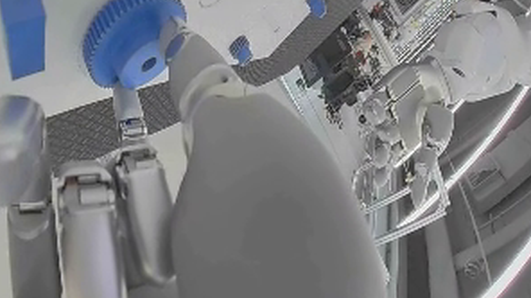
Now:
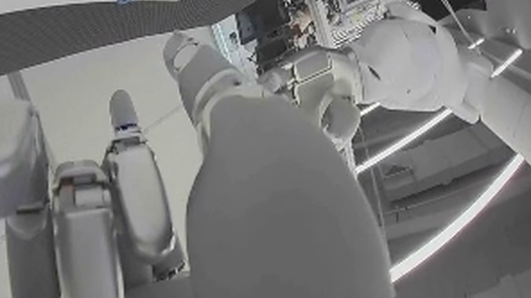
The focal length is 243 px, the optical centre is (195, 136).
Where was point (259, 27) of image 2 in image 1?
[322, 65]
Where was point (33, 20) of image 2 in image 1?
[162, 93]
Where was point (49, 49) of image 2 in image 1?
[164, 119]
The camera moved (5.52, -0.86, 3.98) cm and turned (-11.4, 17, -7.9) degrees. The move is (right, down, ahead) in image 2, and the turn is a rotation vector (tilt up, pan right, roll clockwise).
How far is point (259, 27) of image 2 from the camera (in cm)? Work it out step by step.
Same point in image 1: (322, 65)
Lens distortion: too large to triangulate
Estimated depth ≈ 177.7 cm
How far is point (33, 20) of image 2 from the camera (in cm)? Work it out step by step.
Same point in image 1: (162, 93)
Lens distortion: too large to triangulate
Estimated depth ≈ 19.6 cm
